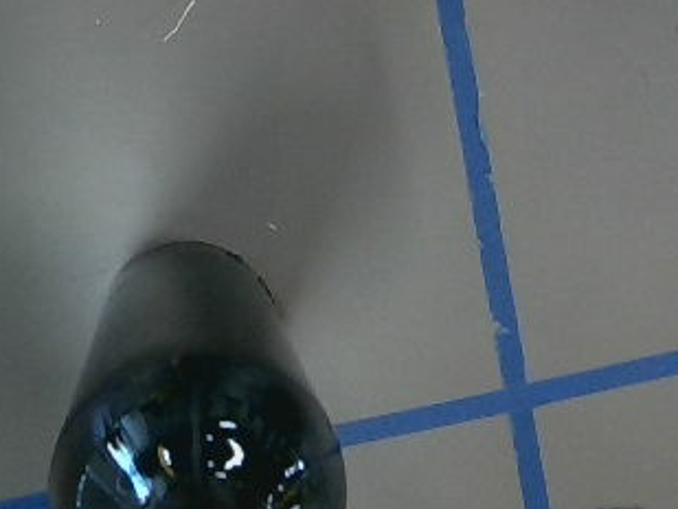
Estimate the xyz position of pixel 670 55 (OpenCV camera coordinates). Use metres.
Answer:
(0.125, -0.076, 0.399)

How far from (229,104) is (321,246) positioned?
66 millimetres

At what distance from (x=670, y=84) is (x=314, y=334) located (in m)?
0.167

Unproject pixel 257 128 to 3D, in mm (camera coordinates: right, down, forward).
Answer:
(-31, -48, 382)

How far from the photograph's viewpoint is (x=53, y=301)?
385 millimetres

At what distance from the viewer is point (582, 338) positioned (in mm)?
420

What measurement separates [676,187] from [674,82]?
4.1 centimetres

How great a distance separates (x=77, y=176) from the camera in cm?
37.6

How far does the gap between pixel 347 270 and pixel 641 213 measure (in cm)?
11.6

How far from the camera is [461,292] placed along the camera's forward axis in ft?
1.339

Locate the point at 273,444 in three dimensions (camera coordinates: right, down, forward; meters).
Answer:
(-0.015, 0.042, 0.232)

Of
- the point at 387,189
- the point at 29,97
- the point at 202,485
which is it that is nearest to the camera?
the point at 202,485

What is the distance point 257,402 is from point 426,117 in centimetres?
18.4

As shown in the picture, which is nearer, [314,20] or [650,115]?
[314,20]

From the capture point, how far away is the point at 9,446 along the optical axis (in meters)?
0.395

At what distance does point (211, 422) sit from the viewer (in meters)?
0.230

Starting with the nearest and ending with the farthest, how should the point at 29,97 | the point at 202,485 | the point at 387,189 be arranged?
the point at 202,485
the point at 29,97
the point at 387,189

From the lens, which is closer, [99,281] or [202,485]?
[202,485]

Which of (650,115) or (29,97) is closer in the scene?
(29,97)

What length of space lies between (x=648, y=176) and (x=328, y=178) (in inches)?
4.89

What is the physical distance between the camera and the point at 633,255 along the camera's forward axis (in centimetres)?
41.5

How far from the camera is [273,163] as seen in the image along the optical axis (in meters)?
0.386

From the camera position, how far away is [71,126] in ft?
1.217
